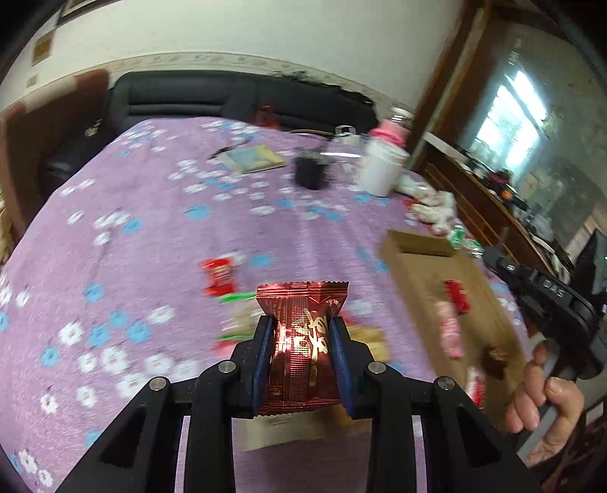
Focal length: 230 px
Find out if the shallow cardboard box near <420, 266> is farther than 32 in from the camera No
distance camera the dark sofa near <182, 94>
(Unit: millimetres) 962 mm
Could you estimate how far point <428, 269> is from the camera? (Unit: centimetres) 33.6 cm
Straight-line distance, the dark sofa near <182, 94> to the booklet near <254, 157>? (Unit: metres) 1.115 m
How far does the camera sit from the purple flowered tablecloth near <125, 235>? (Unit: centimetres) 21.2 cm
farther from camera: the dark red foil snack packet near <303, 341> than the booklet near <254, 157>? No
